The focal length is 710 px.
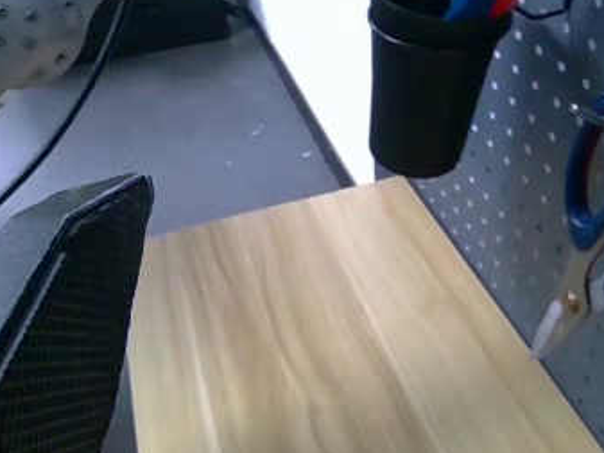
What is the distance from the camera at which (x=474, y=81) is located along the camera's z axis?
0.385 metres

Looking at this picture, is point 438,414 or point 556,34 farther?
point 438,414

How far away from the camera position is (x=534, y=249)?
1.717ft

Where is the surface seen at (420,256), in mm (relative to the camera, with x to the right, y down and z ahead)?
(101, 25, 612)

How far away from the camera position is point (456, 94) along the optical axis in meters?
0.390

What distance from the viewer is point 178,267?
0.635m

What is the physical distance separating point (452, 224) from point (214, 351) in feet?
0.794

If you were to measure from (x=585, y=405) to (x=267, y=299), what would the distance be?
253 mm

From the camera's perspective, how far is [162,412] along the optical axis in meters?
0.518

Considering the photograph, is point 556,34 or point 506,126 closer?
point 556,34

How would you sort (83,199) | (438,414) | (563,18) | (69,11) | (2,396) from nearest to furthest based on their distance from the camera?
(2,396)
(83,199)
(69,11)
(563,18)
(438,414)

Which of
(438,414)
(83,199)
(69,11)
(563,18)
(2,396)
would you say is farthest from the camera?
(438,414)

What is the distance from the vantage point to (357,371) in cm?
52.7

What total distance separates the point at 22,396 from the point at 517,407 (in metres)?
0.468

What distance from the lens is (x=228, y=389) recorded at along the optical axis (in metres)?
0.527

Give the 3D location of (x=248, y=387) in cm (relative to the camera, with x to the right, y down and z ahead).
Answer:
(-3.9, 11.5, 52.6)

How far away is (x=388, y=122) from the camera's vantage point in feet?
1.430

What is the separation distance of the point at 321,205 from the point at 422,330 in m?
0.182

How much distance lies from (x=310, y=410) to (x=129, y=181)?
0.432 metres

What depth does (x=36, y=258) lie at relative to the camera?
0.240ft

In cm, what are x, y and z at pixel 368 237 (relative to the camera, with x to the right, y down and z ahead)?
(5.9, 0.9, 63.9)

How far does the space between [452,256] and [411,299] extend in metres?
0.062

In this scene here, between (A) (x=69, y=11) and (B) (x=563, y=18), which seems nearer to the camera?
(A) (x=69, y=11)
